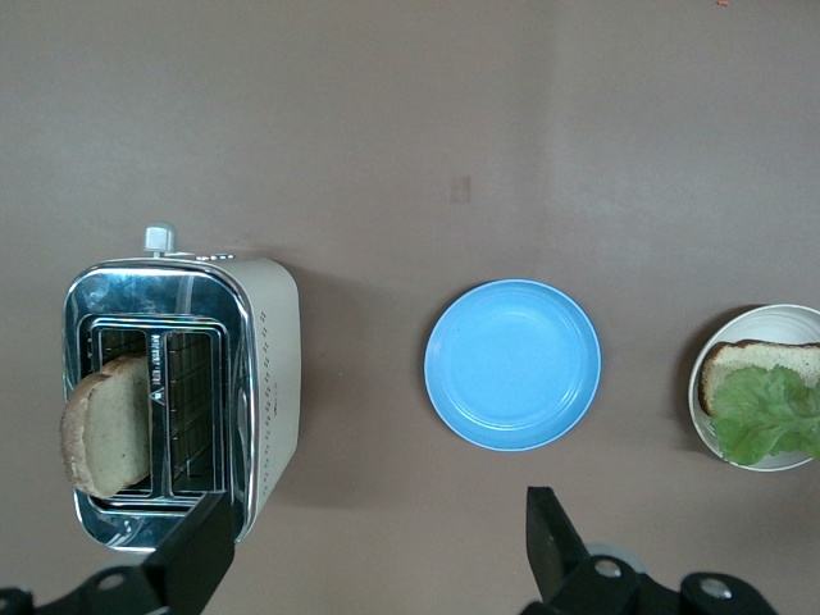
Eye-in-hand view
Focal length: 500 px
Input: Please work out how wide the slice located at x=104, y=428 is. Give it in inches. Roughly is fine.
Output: That'd be about 3 inches.
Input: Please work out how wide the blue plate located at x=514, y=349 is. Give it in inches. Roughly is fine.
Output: That'd be about 8 inches.
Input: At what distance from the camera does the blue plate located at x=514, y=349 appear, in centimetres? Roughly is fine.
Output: Close to 57 centimetres.
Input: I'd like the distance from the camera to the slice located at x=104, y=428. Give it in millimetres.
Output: The depth is 374 millimetres.
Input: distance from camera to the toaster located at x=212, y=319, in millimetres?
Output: About 385 millimetres from the camera.
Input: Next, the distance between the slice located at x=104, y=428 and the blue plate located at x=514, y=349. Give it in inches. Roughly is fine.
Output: Estimated: 16 inches.
